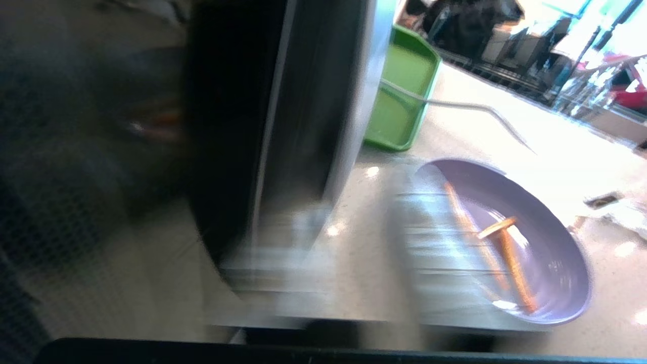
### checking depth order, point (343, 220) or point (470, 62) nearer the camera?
Point (343, 220).

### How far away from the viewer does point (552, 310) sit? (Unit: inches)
Approximately 11.6 inches.

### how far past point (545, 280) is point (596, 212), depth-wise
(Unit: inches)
Approximately 4.9 inches.

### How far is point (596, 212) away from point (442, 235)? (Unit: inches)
Approximately 11.2 inches.

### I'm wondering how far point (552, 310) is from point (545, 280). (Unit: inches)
Approximately 1.5 inches.

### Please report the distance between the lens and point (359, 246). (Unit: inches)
Approximately 11.9 inches.

